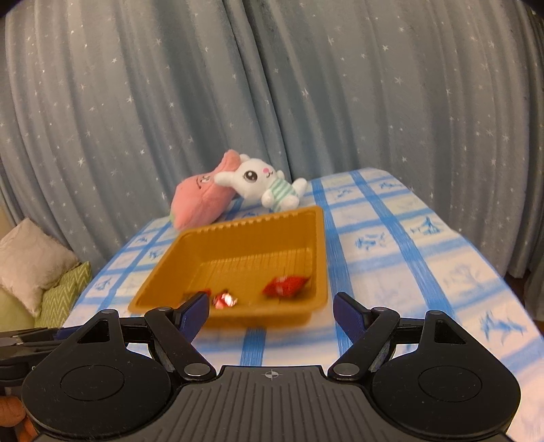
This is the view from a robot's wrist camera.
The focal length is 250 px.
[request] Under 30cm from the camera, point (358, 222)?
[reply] nope
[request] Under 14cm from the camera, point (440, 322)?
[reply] yep
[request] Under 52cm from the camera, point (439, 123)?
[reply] nope
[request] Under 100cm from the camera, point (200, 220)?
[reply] yep
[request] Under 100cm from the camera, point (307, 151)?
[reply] yep
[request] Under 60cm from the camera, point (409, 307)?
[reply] yep
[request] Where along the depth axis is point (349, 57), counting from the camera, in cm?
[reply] 59.7cm
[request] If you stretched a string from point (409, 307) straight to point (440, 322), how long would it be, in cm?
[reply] 22.2cm
